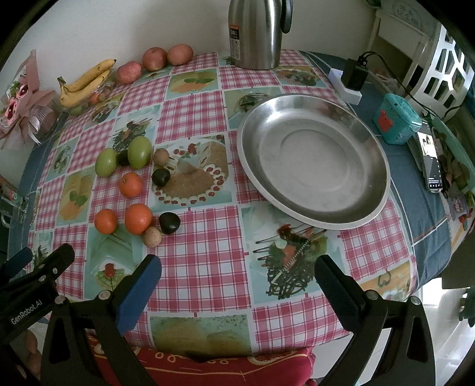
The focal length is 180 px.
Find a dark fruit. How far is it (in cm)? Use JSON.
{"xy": [169, 220], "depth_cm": 20.7}
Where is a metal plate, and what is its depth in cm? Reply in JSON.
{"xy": [309, 156], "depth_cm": 25.3}
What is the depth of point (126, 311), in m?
0.059
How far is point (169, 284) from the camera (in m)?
0.191
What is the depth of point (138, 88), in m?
0.354
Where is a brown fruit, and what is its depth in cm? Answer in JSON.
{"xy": [152, 236], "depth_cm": 19.8}
